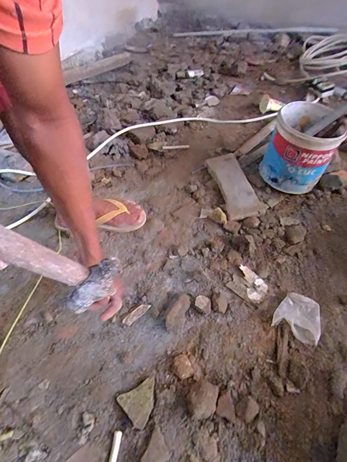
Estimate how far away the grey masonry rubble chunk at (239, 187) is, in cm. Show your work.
Edges: (222, 154), (249, 216)
Physical size: about 20.7 cm
Size in pixels = sqrt((249 - 222)^2 + (216 - 154)^2) = 68 px
Focal length: about 280 px
Distance = focal length * physical size / size in pixels = 280 * 20.7 / 68 = 85.2 cm
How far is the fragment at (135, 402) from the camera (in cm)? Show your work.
Edges: (116, 401), (154, 378)
Physical size: about 7.6 cm
Size in pixels = sqrt((154 - 116)^2 + (401 - 378)^2) = 44 px
Distance = focal length * physical size / size in pixels = 280 * 7.6 / 44 = 48.4 cm
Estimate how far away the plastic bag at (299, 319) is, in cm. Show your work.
Edges: (274, 311), (320, 336)
Physical size: about 10.6 cm
Size in pixels = sqrt((320 - 274)^2 + (336 - 311)^2) = 52 px
Distance = focal length * physical size / size in pixels = 280 * 10.6 / 52 = 57.1 cm
